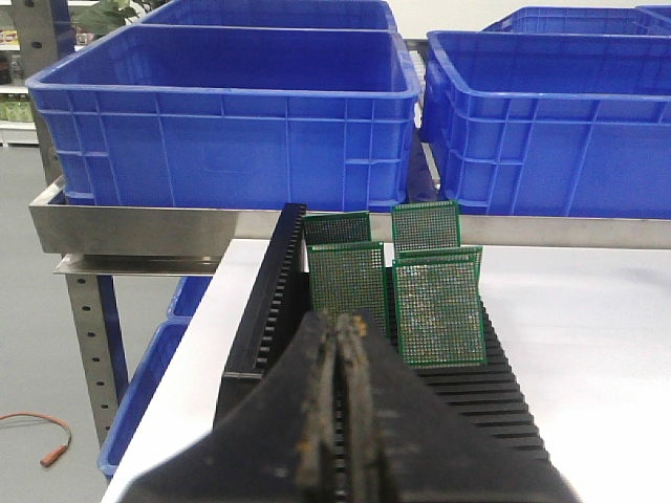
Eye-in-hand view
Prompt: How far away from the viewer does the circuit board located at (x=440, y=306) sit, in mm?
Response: roughly 369 millimetres

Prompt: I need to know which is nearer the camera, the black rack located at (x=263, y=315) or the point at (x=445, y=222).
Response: the black rack located at (x=263, y=315)

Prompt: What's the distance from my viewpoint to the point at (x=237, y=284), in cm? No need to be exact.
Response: roughly 52 centimetres

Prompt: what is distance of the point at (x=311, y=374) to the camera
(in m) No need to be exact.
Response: roughly 0.09 metres

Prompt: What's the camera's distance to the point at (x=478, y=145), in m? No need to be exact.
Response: roughly 0.58 metres

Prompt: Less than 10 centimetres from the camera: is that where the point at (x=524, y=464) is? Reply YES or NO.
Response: YES

